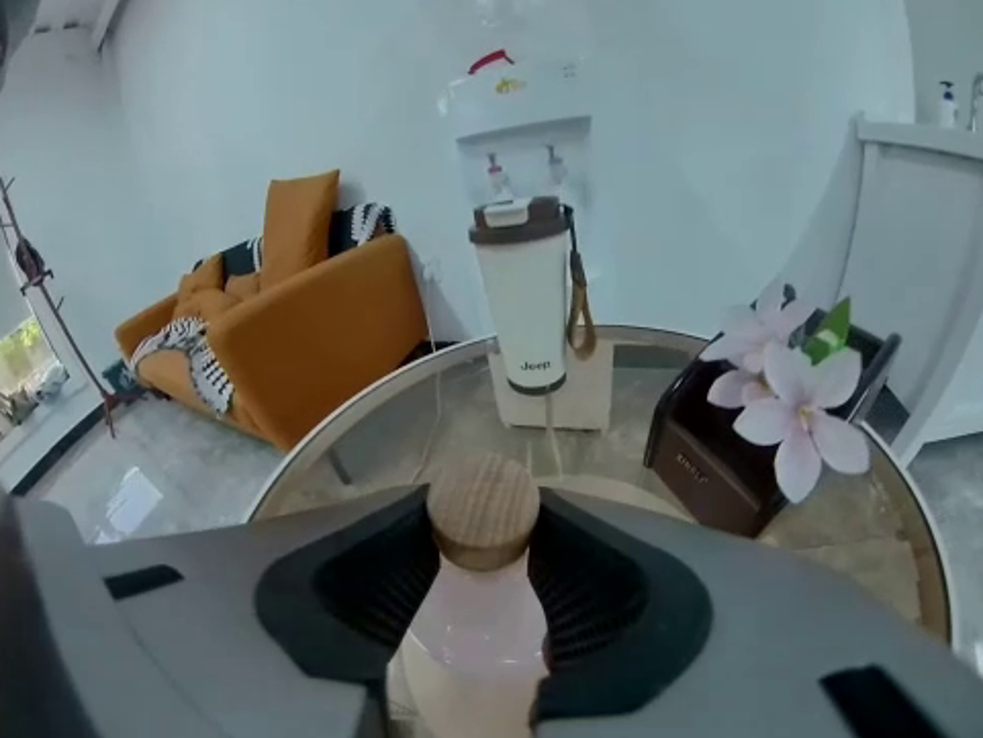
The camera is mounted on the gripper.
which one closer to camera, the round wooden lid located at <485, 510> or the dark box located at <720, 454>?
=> The nearer one is the round wooden lid.
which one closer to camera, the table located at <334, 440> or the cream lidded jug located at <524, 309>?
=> The nearer one is the cream lidded jug.
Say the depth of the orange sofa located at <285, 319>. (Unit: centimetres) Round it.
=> It's roughly 61 cm from the lens.
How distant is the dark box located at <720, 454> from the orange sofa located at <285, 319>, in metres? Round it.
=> That's roughly 0.77 m.
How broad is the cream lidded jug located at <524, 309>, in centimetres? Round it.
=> I'd estimate 7 cm.
